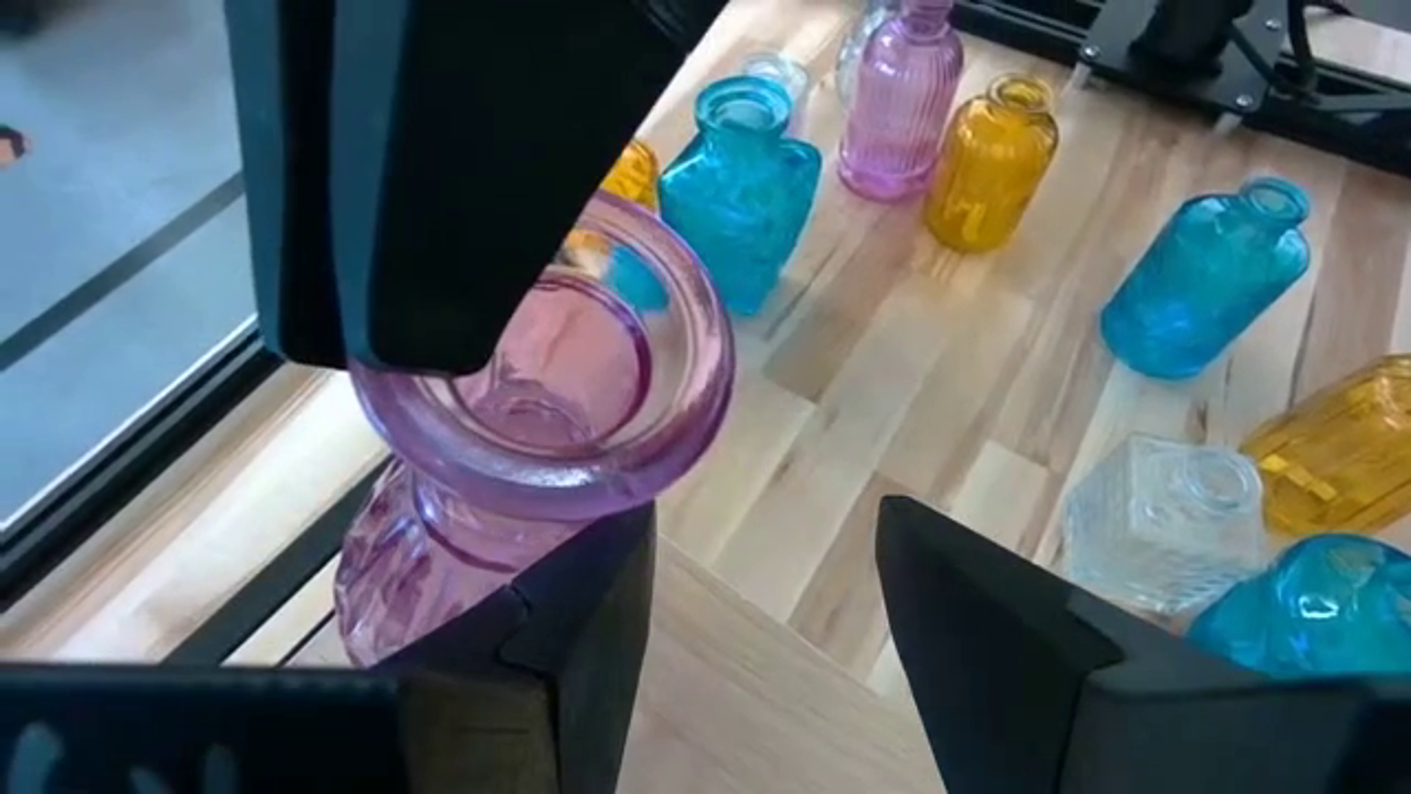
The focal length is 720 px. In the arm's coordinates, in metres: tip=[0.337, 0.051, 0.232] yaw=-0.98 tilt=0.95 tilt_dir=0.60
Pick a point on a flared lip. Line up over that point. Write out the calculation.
Flared lip: pixel (565, 484)
Going straight down, the gripper lands at: (753, 679)
Offset right in the image ≈ -0.028 m
Offset up in the image ≈ -0.004 m
Image right, in the arm's axes = (cos(yaw), sin(yaw)) = (cos(-0.98), sin(-0.98)) = (0.557, -0.830)
Image up, in the arm's axes = (-sin(yaw), cos(yaw)) = (0.830, 0.557)
Move = offset right · image right + offset up · image up = -0.028 · (0.557, -0.830) + (-0.004) · (0.830, 0.557) = (-0.019, 0.021) m
Goal = tip + move = (0.337, 0.051) + (-0.019, 0.021) = (0.318, 0.072) m
Distance to move = √((-0.019)² + 0.021²) = 0.028 m
Lined up before moving (within 0.02 m)? 0.028 ≥ 0.02, so no
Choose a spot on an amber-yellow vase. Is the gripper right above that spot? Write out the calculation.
Amber-yellow vase: pixel (1002, 135)
Going straight down, the gripper lands at: (753, 679)
Offset right in the image ≈ 0.153 m
Offset up in the image ≈ 0.307 m
Image right, in the arm's axes = (cos(yaw), sin(yaw)) = (cos(-0.98), sin(-0.98)) = (0.557, -0.830)
Image up, in the arm's axes = (-sin(yaw), cos(yaw)) = (0.830, 0.557)
Move = offset right · image right + offset up · image up = 0.153 · (0.557, -0.830) + 0.307 · (0.830, 0.557) = (0.340, 0.044) m
Goal = tip + move = (0.337, 0.051) + (0.340, 0.044) = (0.677, 0.095) m
Distance to move = √(0.340² + 0.044²) = 0.343 m
Lined up (within 0.02 m)? 0.343 ≥ 0.02, so no
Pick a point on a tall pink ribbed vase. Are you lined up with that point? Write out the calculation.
Tall pink ribbed vase: pixel (913, 56)
Going straight down, the gripper lands at: (753, 679)
Offset right in the image ≈ 0.106 m
Offset up in the image ≈ 0.352 m
Image right, in the arm's axes = (cos(yaw), sin(yaw)) = (cos(-0.98), sin(-0.98)) = (0.557, -0.830)
Image up, in the arm's axes = (-sin(yaw), cos(yaw)) = (0.830, 0.557)
Move = offset right · image right + offset up · image up = 0.106 · (0.557, -0.830) + 0.352 · (0.830, 0.557) = (0.351, 0.108) m
Goal = tip + move = (0.337, 0.051) + (0.351, 0.108) = (0.688, 0.159) m
Distance to move = √(0.351² + 0.108²) = 0.367 m
Lined up (within 0.02 m)? 0.367 ≥ 0.02, so no
